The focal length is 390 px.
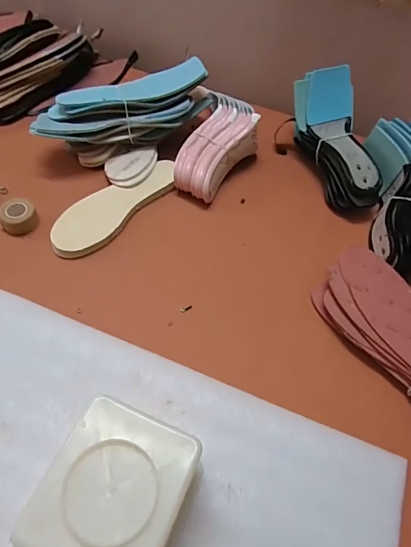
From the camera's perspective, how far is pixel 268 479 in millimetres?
392

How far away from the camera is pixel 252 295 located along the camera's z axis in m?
0.518

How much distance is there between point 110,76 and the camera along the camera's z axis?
79.1cm

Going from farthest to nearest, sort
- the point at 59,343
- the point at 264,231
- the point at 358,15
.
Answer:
the point at 358,15
the point at 264,231
the point at 59,343

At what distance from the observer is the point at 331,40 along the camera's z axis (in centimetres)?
73.5

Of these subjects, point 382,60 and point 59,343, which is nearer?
point 59,343

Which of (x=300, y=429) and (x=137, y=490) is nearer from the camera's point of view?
(x=137, y=490)

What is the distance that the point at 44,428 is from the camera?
0.402m

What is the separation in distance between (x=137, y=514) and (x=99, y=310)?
0.270 metres

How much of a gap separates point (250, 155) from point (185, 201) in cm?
14.5

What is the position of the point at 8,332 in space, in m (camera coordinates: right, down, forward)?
(-0.227, 0.068, 0.452)

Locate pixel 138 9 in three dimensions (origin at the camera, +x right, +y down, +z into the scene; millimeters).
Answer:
(-134, -526, 781)

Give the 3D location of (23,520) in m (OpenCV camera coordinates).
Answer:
(-0.123, 0.166, 0.265)

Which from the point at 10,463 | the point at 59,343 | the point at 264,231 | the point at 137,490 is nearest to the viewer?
the point at 137,490

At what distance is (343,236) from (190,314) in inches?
10.73

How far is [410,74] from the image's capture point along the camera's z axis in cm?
72.1

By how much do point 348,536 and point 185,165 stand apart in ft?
1.615

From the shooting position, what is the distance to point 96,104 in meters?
0.596

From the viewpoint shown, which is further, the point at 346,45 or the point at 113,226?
the point at 346,45

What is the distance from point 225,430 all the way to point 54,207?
0.409 meters

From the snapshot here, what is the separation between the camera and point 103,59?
84.0cm

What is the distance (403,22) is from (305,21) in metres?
0.165

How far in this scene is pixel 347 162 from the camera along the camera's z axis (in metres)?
0.597
